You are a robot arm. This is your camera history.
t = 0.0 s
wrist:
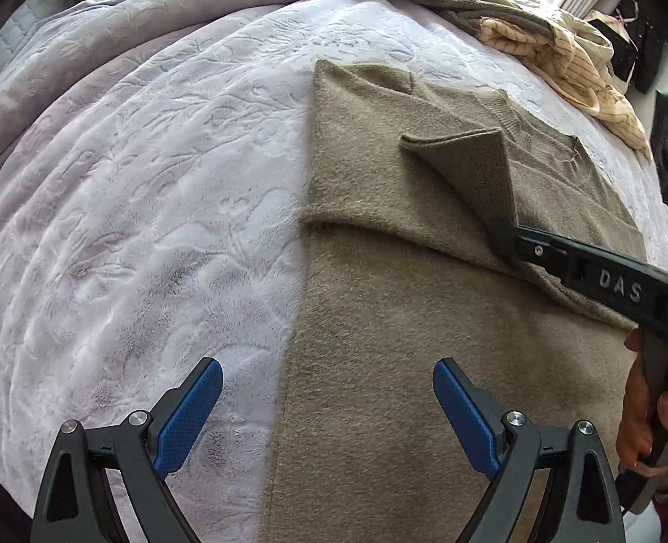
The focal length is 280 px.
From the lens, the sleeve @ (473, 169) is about 14.2cm away.
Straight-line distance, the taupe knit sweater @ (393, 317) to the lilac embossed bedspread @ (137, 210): 17.3cm.
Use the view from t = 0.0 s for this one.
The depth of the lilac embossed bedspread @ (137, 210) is 14.6cm.
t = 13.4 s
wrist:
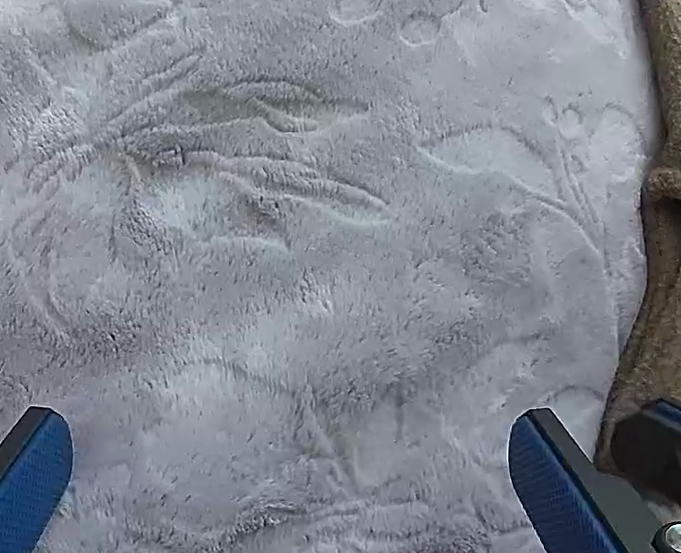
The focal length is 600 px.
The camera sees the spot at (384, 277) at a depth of 14.6cm.
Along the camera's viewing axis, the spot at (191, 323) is 13.1cm out.
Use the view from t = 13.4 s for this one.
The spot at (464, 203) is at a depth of 15.8cm.
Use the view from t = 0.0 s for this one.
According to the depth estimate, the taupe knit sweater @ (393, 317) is 14.5cm from the camera.
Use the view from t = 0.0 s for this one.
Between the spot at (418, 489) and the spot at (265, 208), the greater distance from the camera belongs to the spot at (265, 208).
